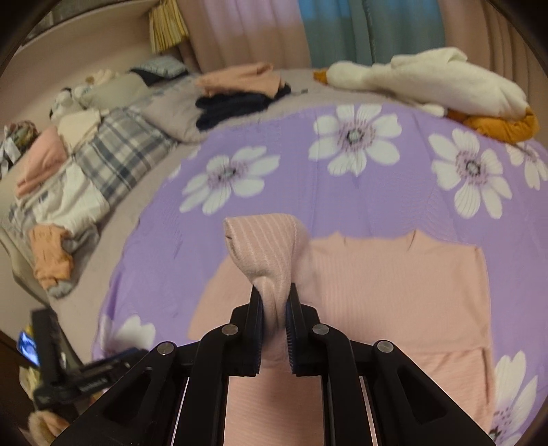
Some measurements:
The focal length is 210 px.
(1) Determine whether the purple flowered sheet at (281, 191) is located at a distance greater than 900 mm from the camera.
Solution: No.
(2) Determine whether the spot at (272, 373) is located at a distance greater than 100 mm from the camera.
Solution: Yes.
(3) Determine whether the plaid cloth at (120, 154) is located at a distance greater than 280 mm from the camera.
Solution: Yes.
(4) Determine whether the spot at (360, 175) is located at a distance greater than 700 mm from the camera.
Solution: No.
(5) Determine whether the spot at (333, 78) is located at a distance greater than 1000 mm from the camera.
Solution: No.
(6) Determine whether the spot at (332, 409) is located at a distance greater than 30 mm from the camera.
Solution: Yes.
